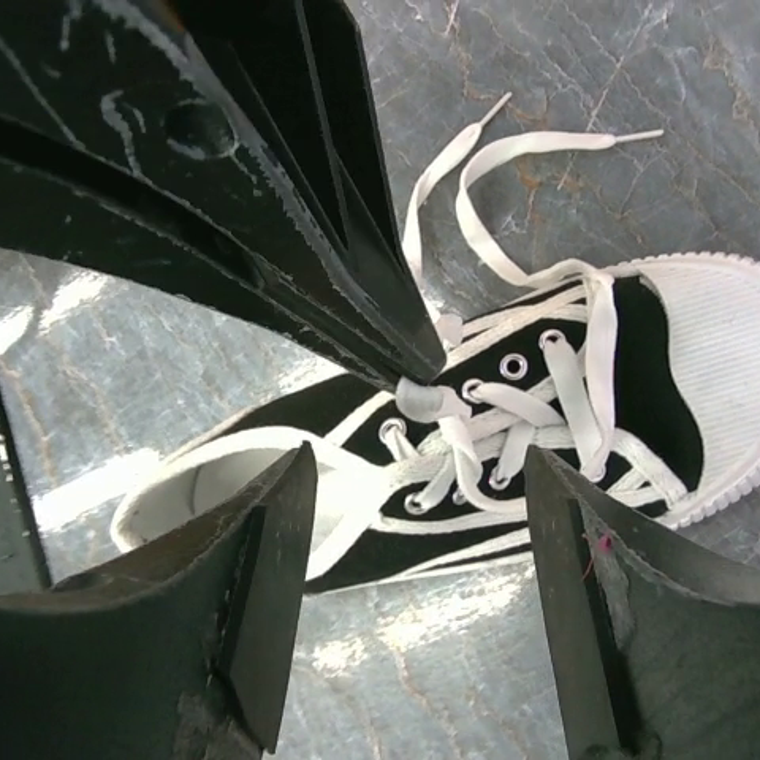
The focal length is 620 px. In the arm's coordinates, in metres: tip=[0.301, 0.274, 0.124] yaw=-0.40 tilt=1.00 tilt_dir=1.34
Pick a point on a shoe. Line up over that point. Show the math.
Shoe: pixel (668, 372)
Spot straight below the gripper: (448, 464)
Error right in the picture ≈ 0.066 m
Error up in the picture ≈ 0.029 m
Picture right, in the arm's axes = (cos(yaw), sin(yaw)) = (cos(-0.40), sin(-0.40)) = (0.921, -0.389)
Picture up, in the arm's axes = (-sin(yaw), cos(yaw)) = (0.389, 0.921)
Move = error right × picture right + error up × picture up = 0.066 × (0.921, -0.389) + 0.029 × (0.389, 0.921) = (0.072, 0.001) m
Goal = tip + move = (0.301, 0.274) + (0.072, 0.001) = (0.373, 0.275) m
Distance to move = √(0.072² + 0.001²) = 0.072 m
Already lined up (within 0.02 m)? 0.072 ≥ 0.02, so no
